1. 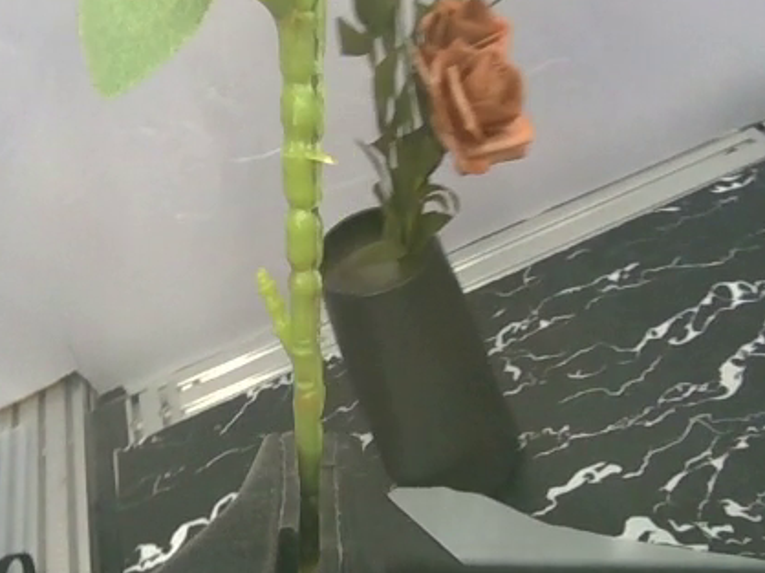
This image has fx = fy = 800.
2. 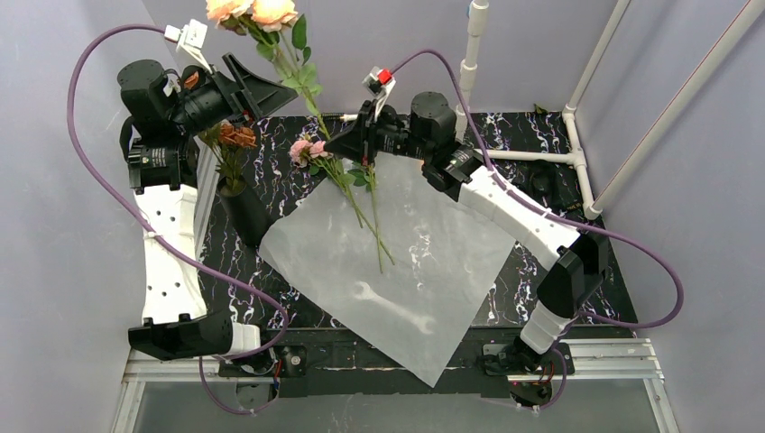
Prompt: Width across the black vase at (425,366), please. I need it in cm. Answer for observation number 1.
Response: 8.2

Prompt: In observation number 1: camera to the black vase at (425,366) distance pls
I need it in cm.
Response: 45.8

